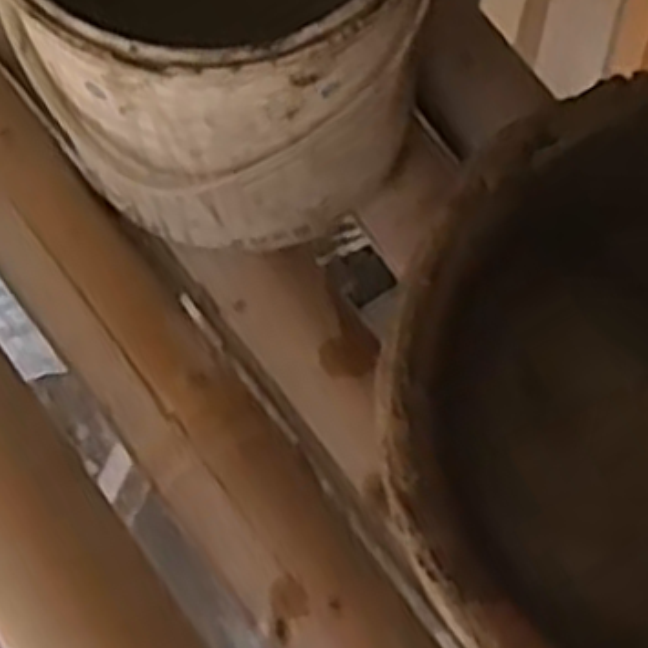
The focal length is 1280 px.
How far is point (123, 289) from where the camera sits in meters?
0.624

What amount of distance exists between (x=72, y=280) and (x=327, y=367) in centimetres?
13.0

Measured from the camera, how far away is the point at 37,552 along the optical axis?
0.561m

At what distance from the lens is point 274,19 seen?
600mm

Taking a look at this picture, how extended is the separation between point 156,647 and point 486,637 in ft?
0.642

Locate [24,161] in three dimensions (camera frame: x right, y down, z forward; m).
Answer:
(-0.148, -0.081, 0.645)

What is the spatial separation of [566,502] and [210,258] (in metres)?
0.243

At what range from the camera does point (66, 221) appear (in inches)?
24.97

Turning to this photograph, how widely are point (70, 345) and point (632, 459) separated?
290mm

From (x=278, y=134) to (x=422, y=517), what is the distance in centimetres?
17.4

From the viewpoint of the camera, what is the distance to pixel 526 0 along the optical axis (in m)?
1.025

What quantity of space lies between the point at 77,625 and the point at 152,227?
0.618ft

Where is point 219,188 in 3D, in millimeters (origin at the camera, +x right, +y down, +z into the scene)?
(-46, -60, 570)

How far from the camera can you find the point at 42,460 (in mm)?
598

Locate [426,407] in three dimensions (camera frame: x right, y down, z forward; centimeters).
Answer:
(3.6, 2.9, 44.9)

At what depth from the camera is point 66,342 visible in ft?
2.055

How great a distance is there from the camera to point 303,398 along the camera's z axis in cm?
61.2

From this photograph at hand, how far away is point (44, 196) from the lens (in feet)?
2.084
